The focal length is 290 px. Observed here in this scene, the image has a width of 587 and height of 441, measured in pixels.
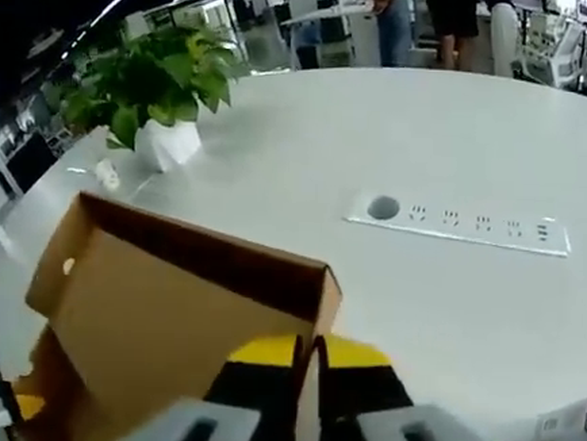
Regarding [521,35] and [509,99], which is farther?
[521,35]

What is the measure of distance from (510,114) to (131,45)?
745 millimetres

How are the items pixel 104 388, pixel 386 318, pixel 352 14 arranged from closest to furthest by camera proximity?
pixel 104 388 < pixel 386 318 < pixel 352 14

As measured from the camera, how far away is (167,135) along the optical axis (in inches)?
20.35

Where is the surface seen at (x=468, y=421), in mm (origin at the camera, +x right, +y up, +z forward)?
(139, -170, 157)

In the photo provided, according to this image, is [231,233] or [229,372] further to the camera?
[231,233]

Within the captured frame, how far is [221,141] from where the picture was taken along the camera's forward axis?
60.4 centimetres

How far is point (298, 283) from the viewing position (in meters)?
0.140

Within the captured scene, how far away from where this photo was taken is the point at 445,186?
347 millimetres

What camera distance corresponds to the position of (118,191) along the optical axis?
22.77 inches

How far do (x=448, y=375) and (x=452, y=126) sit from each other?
426mm

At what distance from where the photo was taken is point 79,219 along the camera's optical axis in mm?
237

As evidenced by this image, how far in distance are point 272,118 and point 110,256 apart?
19.64 inches

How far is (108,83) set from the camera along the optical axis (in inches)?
14.41

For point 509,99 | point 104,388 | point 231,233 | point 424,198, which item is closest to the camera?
point 104,388

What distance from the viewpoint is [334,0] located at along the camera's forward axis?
3792mm

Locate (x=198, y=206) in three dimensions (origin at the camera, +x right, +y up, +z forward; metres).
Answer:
(-0.157, 0.022, 0.452)

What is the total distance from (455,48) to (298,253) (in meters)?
2.566

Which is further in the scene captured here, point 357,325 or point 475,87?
point 475,87

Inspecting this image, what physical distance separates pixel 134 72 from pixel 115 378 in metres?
0.463

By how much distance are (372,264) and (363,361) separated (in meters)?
0.218

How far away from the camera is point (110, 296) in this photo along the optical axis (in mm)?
193

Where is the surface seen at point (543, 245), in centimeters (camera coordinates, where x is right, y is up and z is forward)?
(29.0, -3.6, 23.8)
